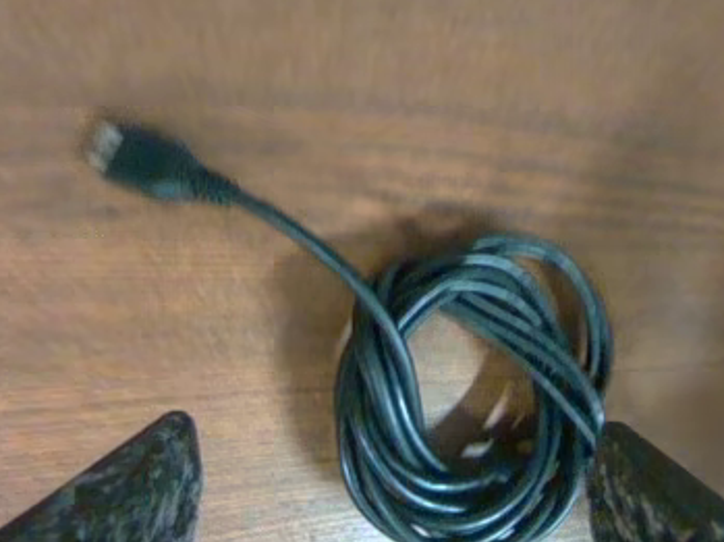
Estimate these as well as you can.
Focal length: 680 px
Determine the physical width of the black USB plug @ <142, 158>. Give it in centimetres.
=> I'd say 2.0 centimetres.
